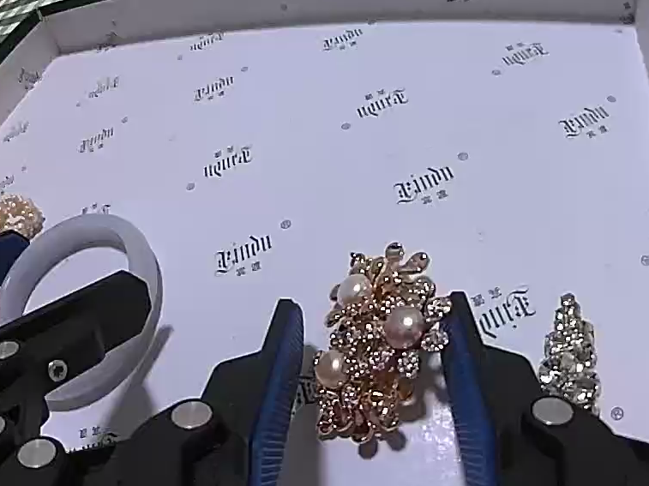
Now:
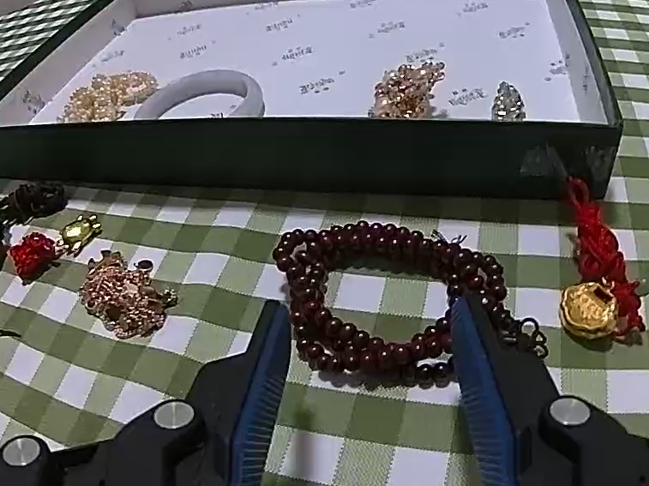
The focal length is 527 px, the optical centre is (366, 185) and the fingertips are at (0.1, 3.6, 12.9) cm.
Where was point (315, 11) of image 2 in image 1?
[271, 57]
